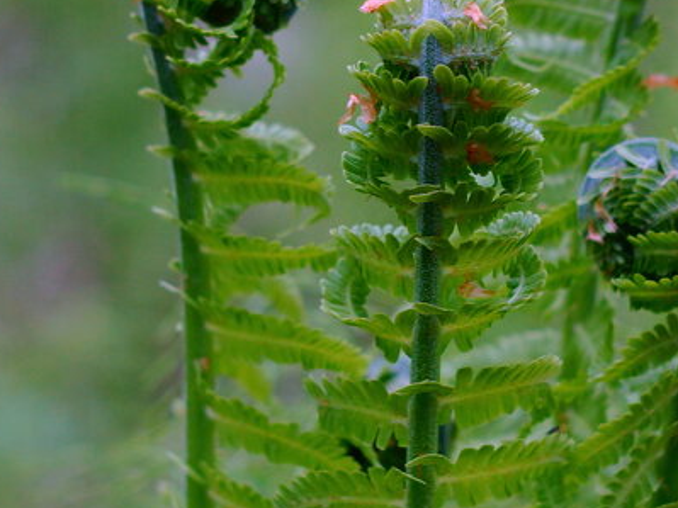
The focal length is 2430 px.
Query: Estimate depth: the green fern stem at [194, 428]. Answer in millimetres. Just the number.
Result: 582
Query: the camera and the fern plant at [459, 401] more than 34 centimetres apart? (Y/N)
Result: Y
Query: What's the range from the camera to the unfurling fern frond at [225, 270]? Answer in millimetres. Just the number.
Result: 582
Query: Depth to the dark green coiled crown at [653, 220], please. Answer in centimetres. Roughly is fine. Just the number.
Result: 53
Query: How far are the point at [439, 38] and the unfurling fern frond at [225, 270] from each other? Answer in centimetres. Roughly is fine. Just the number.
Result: 12
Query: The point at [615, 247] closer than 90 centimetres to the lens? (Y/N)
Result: Y
